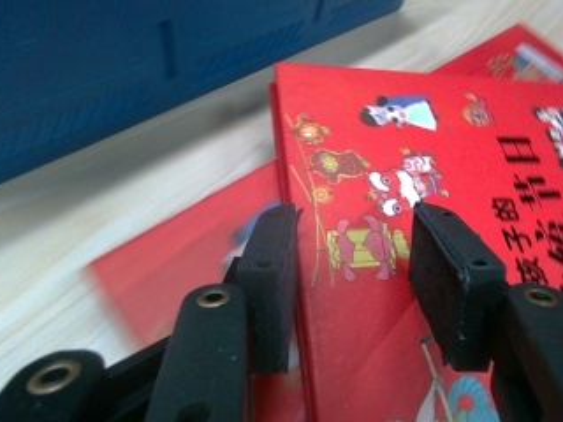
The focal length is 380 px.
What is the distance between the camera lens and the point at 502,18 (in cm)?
26.1

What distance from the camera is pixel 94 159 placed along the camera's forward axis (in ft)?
0.496

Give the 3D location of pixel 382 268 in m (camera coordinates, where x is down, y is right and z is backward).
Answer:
(0.014, 0.025, -0.093)

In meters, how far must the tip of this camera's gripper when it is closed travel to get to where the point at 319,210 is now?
0.018

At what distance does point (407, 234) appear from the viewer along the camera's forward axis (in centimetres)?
9.9

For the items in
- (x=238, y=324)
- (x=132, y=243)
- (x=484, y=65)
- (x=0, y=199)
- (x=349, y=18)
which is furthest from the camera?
(x=349, y=18)

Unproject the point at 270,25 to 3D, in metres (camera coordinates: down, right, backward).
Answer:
(-0.084, -0.005, -0.173)

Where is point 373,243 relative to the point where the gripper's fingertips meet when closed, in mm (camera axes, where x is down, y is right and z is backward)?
(1, 3, 16)

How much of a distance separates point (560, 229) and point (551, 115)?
66mm

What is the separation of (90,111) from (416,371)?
0.135m

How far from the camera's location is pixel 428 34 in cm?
23.5

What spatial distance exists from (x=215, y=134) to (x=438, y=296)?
0.392 feet

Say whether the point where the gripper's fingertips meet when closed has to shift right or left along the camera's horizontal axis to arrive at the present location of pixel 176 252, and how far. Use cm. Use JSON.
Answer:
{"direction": "left", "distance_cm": 5.1}

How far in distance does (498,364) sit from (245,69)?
16.1 cm

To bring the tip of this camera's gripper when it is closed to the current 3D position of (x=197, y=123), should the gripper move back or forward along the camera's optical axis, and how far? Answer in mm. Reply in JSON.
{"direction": "forward", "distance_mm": 56}

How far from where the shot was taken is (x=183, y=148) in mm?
160

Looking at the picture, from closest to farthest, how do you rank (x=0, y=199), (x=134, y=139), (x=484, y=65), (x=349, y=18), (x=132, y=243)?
1. (x=132, y=243)
2. (x=0, y=199)
3. (x=134, y=139)
4. (x=484, y=65)
5. (x=349, y=18)

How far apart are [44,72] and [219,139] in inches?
2.49

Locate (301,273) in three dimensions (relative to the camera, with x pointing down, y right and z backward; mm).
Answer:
(15, 5, -91)

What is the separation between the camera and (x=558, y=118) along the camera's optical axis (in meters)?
0.147

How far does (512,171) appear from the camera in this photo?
122 mm

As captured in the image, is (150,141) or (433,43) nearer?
(150,141)

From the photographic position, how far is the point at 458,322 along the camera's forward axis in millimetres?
68

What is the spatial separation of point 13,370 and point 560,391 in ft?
0.427

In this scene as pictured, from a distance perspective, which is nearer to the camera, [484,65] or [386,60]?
[484,65]

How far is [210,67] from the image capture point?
0.546ft
